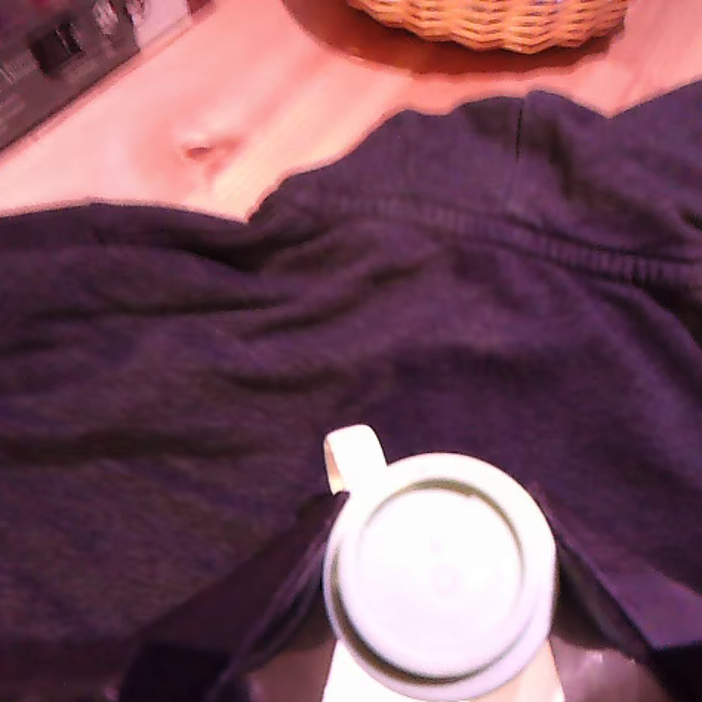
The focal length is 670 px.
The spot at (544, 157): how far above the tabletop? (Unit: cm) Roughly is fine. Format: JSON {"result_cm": 5}
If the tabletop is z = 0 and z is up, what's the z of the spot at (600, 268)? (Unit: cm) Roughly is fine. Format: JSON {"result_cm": 4}
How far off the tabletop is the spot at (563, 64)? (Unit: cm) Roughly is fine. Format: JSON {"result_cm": 0}
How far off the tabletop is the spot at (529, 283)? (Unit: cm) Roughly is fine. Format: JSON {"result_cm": 4}
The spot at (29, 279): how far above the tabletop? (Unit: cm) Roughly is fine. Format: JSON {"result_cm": 3}
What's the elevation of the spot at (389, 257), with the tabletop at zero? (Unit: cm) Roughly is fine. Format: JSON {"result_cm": 4}
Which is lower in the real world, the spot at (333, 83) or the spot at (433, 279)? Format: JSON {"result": "spot at (333, 83)"}
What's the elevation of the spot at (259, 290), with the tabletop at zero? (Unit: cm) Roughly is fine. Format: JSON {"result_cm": 2}
